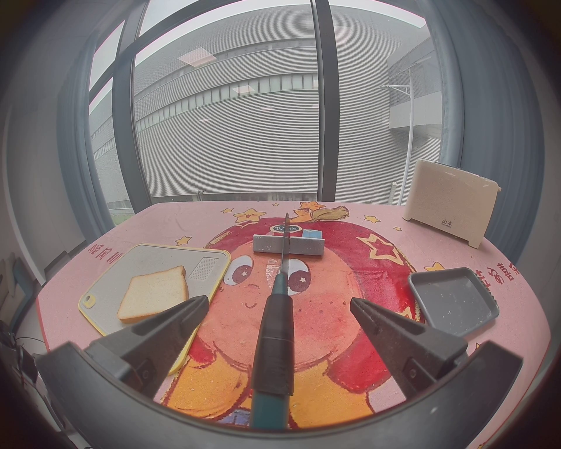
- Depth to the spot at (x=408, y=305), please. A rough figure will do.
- 14 centimetres
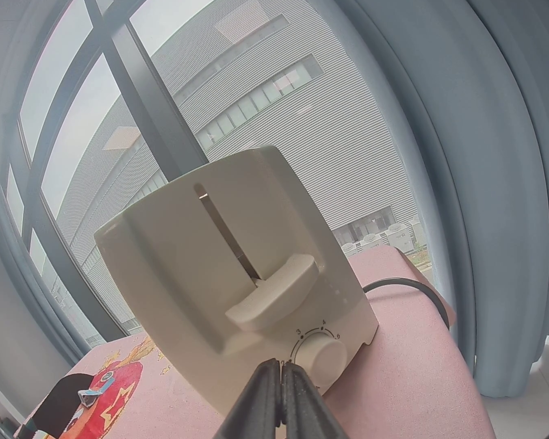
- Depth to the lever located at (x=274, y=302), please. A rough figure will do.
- 8 centimetres
